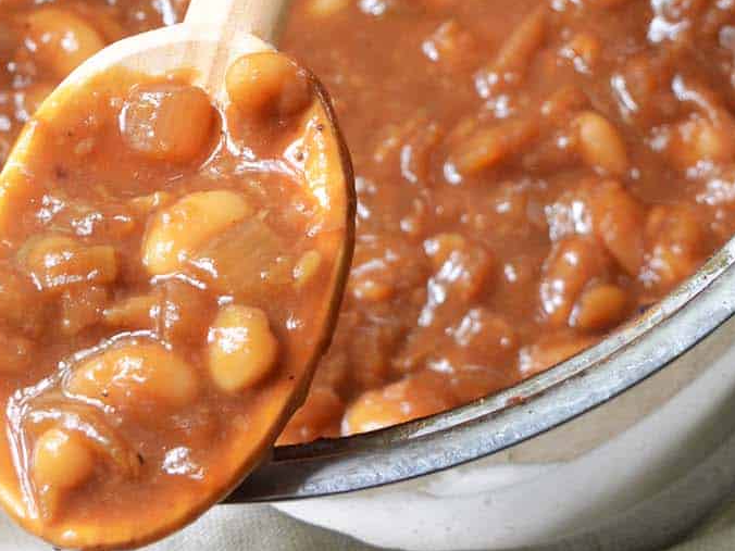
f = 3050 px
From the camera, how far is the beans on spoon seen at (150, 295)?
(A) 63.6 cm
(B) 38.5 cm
(B) 38.5 cm
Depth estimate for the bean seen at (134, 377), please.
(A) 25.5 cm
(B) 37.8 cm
(B) 37.8 cm
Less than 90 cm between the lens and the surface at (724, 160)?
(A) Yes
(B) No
(A) Yes
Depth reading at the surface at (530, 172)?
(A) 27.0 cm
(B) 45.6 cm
(B) 45.6 cm
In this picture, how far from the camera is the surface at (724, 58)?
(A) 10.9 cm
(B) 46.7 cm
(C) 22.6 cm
(B) 46.7 cm
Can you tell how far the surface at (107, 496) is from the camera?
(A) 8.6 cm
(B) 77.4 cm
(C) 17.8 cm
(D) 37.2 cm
(D) 37.2 cm
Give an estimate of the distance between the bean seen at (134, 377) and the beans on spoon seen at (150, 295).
1.1 cm
